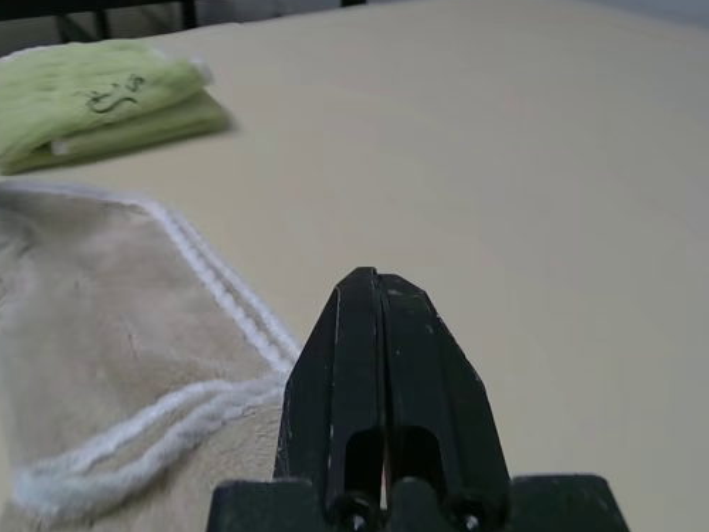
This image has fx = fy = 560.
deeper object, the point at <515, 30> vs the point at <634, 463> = The point at <515, 30>
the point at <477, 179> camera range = 17 in
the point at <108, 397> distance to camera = 9 in
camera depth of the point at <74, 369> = 9 in
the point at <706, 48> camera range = 31 in
